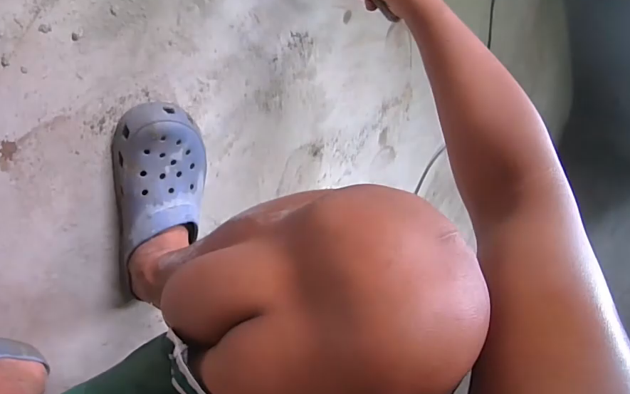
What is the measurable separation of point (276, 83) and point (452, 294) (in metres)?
0.51

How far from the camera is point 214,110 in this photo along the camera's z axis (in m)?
0.59

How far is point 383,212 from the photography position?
0.22 m

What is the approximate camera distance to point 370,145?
0.89 m

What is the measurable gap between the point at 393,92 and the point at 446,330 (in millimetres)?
738

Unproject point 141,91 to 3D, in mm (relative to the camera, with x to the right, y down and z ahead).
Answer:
(-211, -129, 497)

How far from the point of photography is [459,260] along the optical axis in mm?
218

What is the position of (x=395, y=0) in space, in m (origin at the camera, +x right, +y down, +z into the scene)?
(0.094, -0.197, 0.422)

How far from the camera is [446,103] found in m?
0.38

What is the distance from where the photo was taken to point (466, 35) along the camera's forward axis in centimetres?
37.7

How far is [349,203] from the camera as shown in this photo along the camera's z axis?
241mm

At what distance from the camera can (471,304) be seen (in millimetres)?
205

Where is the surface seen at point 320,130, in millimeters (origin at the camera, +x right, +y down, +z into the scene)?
(11, -114, 757)

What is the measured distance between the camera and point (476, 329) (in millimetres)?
205

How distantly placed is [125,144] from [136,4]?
17.0cm
